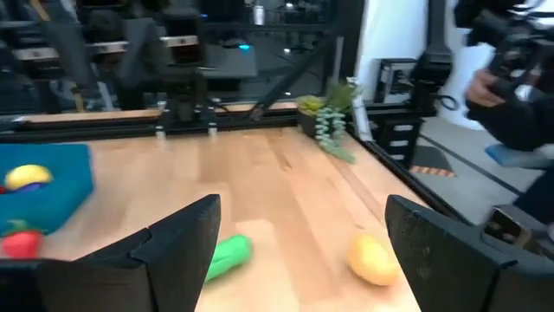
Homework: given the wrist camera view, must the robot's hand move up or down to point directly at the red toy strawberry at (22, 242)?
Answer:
down
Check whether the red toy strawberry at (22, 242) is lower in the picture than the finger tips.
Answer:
yes
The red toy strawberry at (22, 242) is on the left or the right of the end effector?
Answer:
left
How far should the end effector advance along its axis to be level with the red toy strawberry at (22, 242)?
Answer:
5.7in
